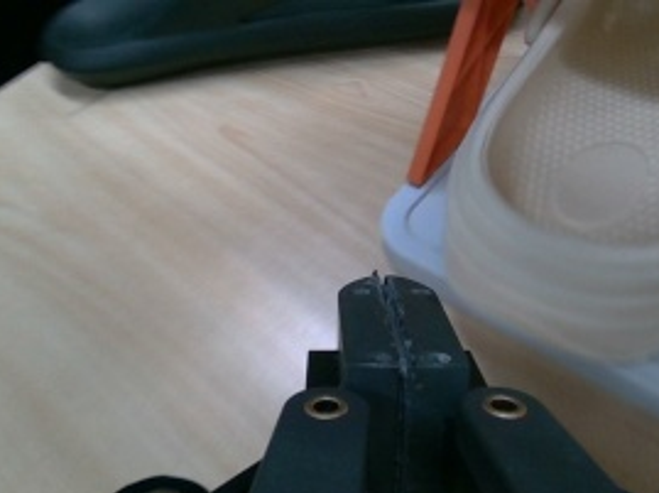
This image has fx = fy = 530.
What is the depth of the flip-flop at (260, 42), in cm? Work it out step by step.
Actual size ≈ 19.9 cm
Edge pixels: (42, 42), (385, 42)
Size in the image = 385 − 42 = 343 px
Depth = focal length × actual size / size in the image = 530 × 19.9 / 343 = 30.7 cm
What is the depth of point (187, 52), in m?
0.289
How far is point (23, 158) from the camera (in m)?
0.290
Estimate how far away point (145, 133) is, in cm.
28.3
